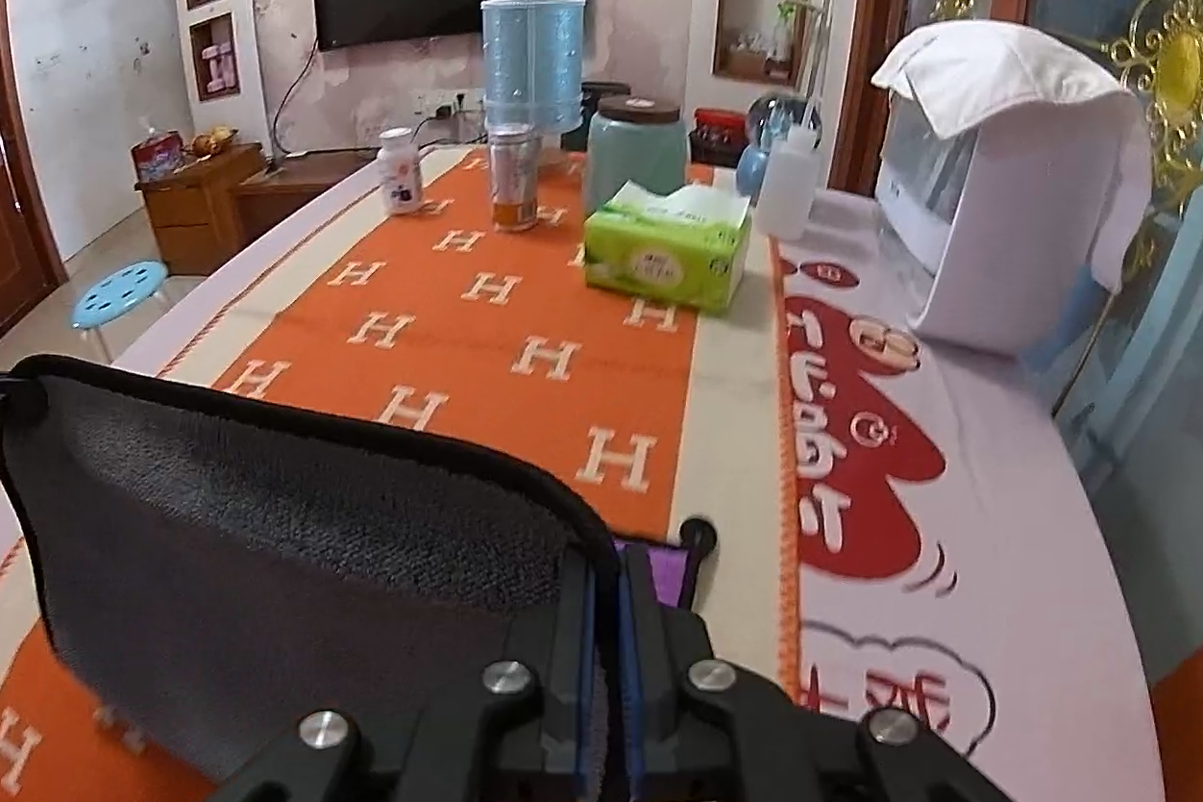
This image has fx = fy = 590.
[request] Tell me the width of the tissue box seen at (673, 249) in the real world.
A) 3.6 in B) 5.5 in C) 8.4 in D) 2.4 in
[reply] B
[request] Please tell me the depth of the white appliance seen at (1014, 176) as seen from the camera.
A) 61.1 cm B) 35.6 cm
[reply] B
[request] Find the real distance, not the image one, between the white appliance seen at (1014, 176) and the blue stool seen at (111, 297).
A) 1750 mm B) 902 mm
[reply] A
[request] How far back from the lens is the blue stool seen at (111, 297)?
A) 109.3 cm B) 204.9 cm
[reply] A
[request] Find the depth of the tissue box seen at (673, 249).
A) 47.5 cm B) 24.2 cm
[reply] A
